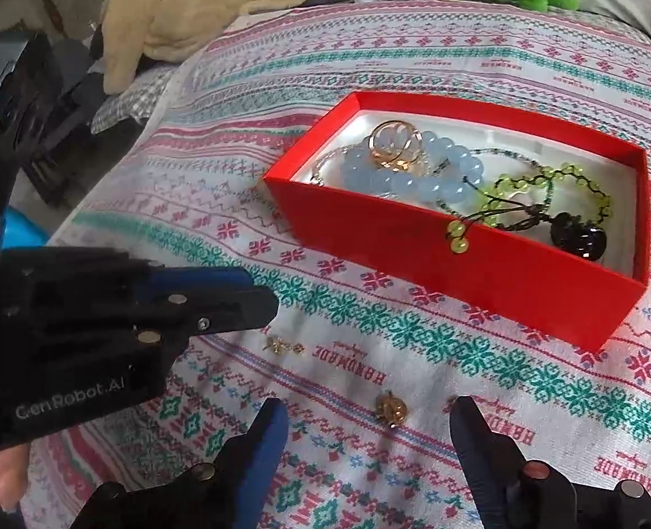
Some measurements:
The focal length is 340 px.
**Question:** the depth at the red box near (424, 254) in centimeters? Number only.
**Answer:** 14.8

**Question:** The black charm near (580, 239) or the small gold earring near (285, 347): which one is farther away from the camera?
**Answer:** small gold earring

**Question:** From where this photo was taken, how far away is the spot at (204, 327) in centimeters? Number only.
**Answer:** 11.9

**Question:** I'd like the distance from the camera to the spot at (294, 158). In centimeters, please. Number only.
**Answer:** 18.8

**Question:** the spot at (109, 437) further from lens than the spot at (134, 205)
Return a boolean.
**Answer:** False

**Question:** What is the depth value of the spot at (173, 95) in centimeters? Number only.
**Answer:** 64.6

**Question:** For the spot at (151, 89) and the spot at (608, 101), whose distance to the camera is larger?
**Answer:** spot at (151, 89)

